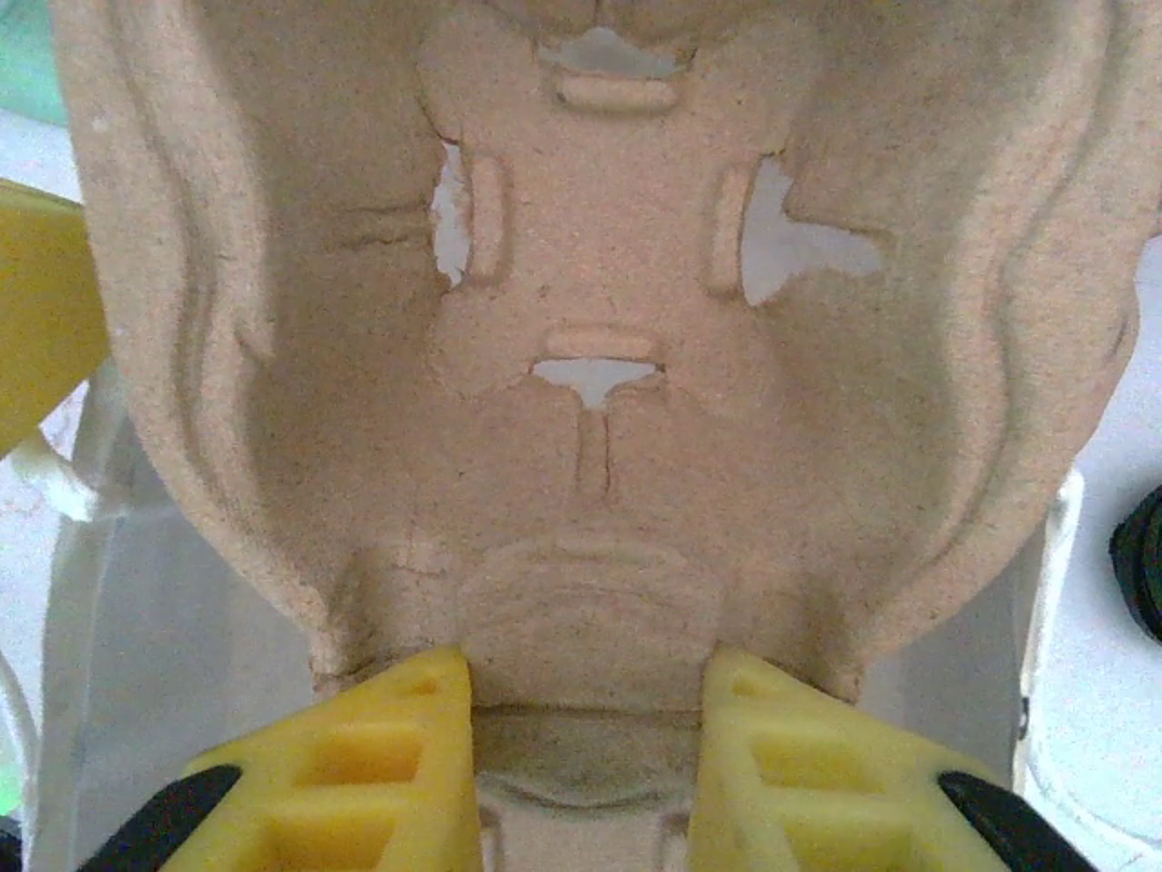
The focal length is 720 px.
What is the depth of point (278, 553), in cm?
8.4
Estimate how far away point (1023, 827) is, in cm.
5.6
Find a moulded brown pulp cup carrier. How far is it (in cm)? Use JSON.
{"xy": [600, 273], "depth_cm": 10.6}
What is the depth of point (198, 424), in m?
0.079
